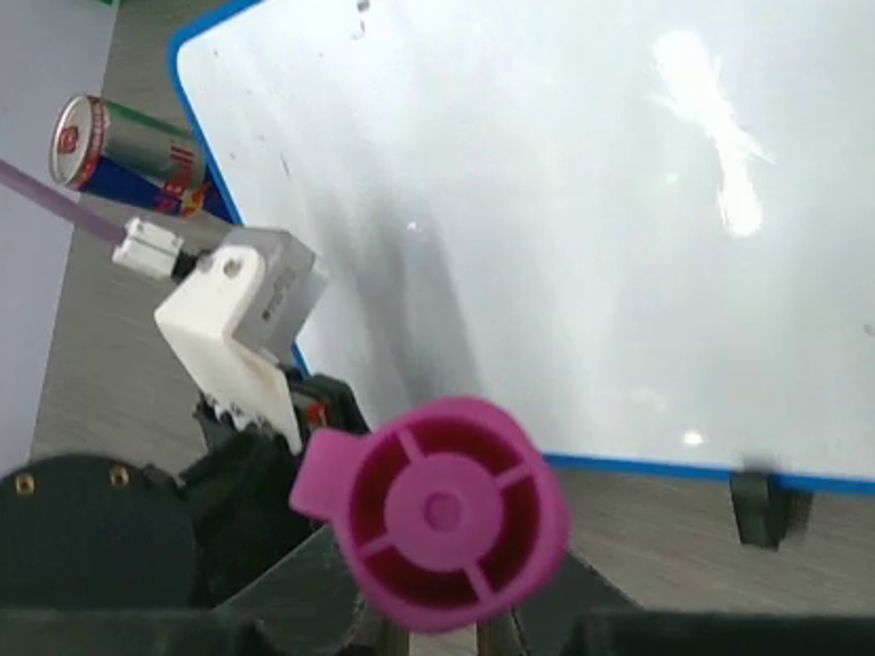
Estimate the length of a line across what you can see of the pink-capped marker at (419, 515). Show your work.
True span ≈ 1.9 cm
Edge pixels: (353, 570), (521, 433)
Apparent span = √((521 - 353)² + (570 - 433)²) = 217 px
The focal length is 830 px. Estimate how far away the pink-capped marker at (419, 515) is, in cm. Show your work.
Depth = focal length × true span / apparent span = 830 × 1.9 / 217 = 7.3 cm
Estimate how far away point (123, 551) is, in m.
0.20
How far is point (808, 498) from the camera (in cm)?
29.8
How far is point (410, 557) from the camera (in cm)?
7.2
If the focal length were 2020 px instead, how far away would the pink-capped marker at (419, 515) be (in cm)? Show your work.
Depth = focal length × true span / apparent span = 2020 × 1.9 / 217 = 17.7 cm
